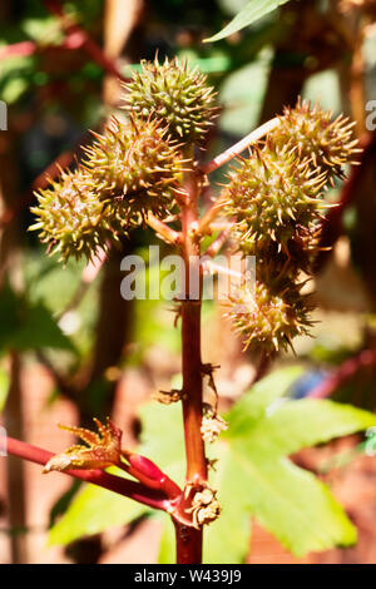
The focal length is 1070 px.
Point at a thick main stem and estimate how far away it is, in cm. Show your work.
Pixel: (191, 369)
Opposite edges: (191, 177), (191, 560)
Apparent size = 560 - 177 = 383 px
Real size ≈ 10.0 cm
Distance from the camera = focal length × real size / apparent size = 1070 × 10.0 / 383 = 27.9 cm
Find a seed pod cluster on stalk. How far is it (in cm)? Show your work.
Pixel: (282, 221)
Opposite edges: (257, 349), (307, 103)
Apparent size = √((307 - 257)² + (349 - 103)²) = 251 px
Real size ≈ 6.7 cm
Distance from the camera = focal length × real size / apparent size = 1070 × 6.7 / 251 = 28.6 cm
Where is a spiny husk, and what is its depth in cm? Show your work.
Pixel: (135, 168)
Opposite edges: (112, 118), (159, 216)
Apparent size = √((159 - 112)² + (216 - 118)²) = 109 px
Real size ≈ 2.8 cm
Distance from the camera = focal length × real size / apparent size = 1070 × 2.8 / 109 = 27.5 cm
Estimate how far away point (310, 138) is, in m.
0.285
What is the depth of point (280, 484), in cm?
41.0
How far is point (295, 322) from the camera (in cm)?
28.7
